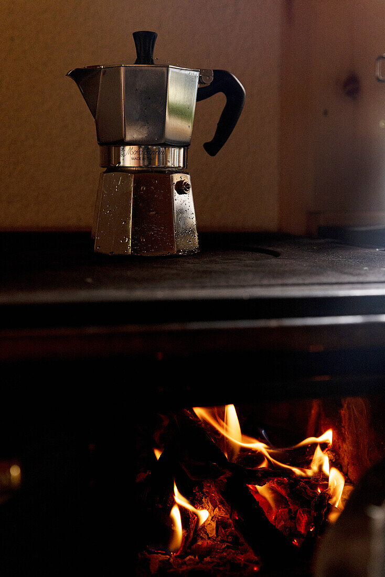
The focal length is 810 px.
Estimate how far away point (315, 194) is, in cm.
100.0
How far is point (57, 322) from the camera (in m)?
0.541
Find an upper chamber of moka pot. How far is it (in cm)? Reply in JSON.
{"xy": [154, 98], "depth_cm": 72.9}
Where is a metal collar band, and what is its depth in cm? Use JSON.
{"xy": [143, 157], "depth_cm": 73.2}
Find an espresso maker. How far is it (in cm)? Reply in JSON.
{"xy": [150, 149], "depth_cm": 73.2}
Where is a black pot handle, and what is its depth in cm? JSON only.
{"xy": [228, 110], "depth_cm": 79.3}
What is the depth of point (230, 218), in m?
1.021
